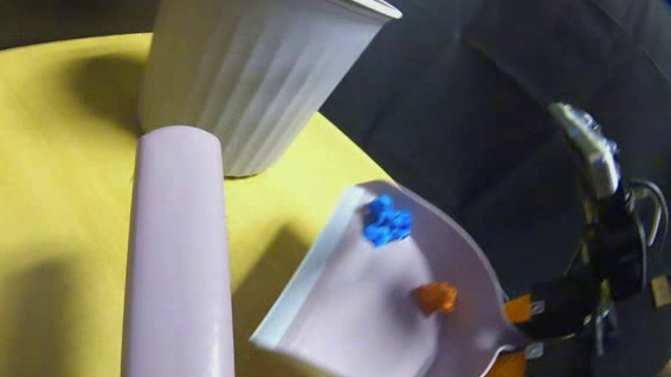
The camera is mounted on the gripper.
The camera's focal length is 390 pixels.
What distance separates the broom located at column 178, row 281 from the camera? Close to 103 millimeters.
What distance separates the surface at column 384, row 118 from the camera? Close to 797 millimeters.
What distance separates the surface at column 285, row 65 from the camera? Close to 281 millimeters.
